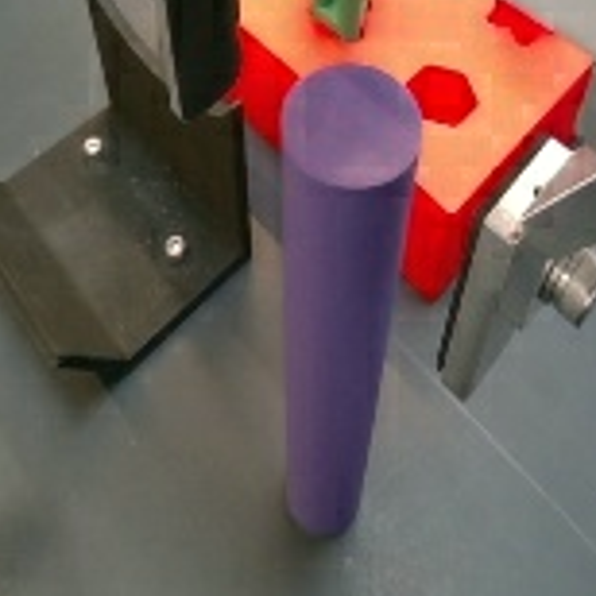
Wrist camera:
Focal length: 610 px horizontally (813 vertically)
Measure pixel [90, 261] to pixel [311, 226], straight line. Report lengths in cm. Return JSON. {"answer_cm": 19.5}
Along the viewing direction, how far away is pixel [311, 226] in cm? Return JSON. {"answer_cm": 14.0}
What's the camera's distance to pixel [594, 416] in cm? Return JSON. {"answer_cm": 27.2}
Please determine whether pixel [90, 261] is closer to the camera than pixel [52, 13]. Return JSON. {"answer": true}
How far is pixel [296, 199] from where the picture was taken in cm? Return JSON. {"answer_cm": 13.9}
